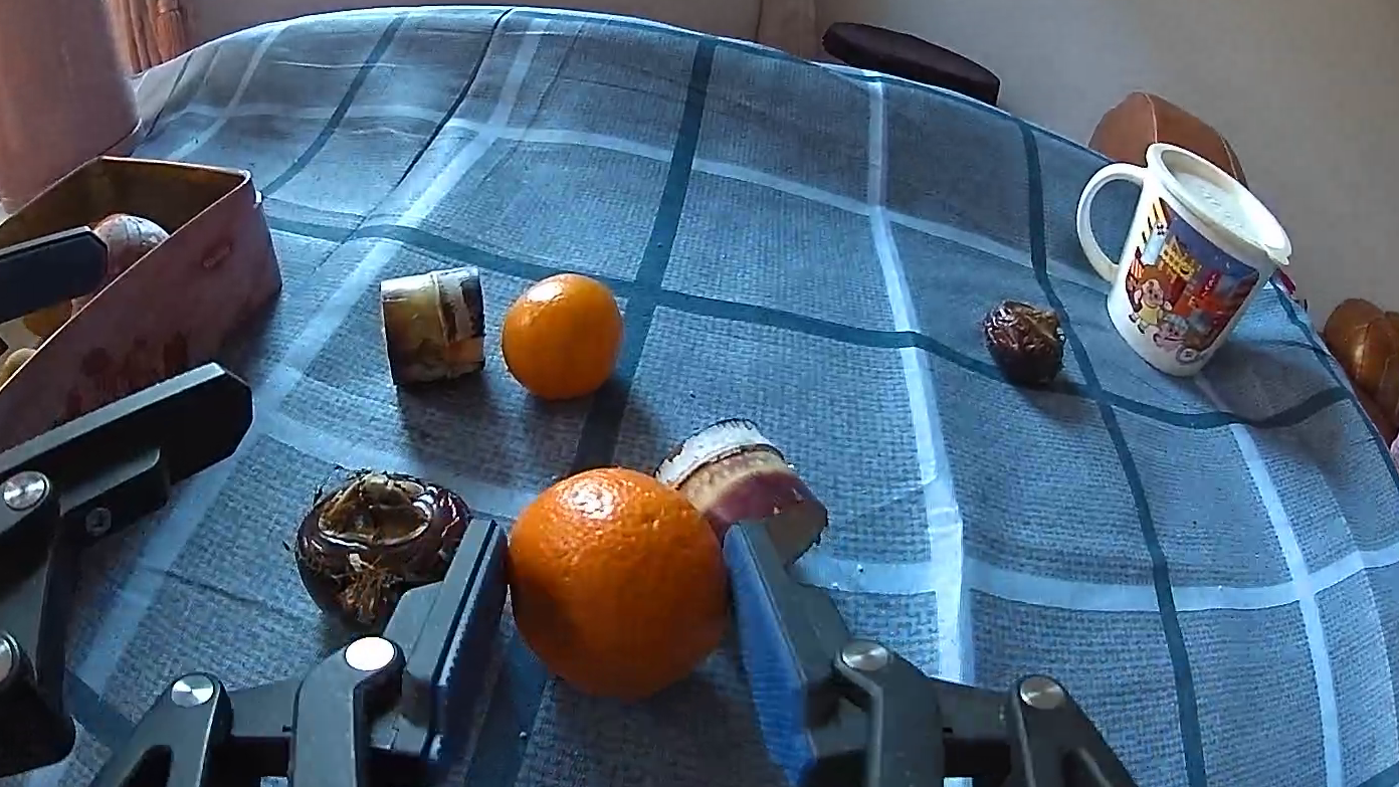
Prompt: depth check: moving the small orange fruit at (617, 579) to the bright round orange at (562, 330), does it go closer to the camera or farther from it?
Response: farther

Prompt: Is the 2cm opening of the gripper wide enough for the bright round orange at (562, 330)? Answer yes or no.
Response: no

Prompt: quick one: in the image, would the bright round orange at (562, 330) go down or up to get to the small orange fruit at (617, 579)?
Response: down

